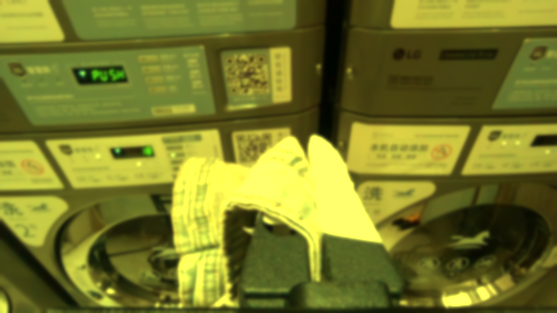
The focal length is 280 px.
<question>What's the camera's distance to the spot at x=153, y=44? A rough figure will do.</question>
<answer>0.37m</answer>
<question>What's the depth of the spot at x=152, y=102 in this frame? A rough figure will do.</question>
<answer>0.42m</answer>
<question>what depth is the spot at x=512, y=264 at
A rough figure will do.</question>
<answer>0.73m</answer>
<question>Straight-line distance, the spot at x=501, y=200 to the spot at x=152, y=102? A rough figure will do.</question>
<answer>0.68m</answer>
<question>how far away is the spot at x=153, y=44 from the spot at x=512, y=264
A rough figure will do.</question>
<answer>0.95m</answer>
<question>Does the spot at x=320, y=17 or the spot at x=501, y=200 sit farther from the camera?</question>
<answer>The spot at x=501, y=200</answer>
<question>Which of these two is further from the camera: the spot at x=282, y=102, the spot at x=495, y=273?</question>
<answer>The spot at x=495, y=273</answer>
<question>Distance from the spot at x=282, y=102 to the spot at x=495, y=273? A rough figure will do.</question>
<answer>0.75m</answer>
